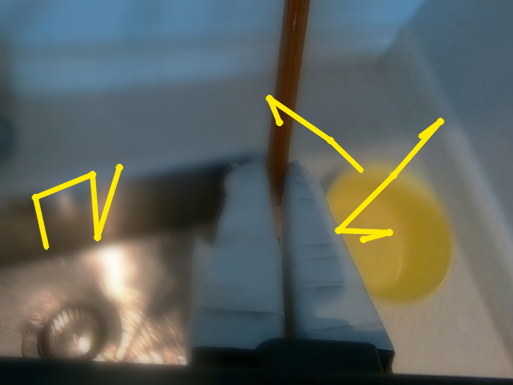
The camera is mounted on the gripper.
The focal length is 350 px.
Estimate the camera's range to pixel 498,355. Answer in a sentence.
That's 32.9 cm.
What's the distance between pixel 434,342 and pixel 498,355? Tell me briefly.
approx 6.5 cm
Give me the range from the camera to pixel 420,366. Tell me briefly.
Looks like 31.1 cm.
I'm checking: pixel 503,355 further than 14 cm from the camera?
Yep
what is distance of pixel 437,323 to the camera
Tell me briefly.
Depth: 32.8 cm.
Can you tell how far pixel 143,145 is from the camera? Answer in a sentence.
I'd say 30.8 cm.
